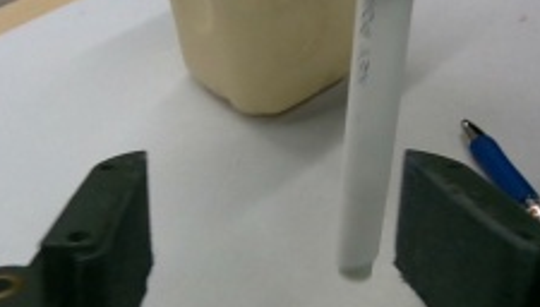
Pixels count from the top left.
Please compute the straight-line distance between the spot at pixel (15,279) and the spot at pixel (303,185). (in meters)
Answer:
About 0.183 meters.
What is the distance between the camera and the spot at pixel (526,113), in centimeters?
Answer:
About 26.9 centimeters.
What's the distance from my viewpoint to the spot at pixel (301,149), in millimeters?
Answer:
About 262 millimeters.
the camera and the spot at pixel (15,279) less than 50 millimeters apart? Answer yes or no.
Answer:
No.
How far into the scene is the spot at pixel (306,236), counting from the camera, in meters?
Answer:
About 0.223 meters.
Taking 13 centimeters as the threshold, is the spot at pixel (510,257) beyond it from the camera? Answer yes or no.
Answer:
No.
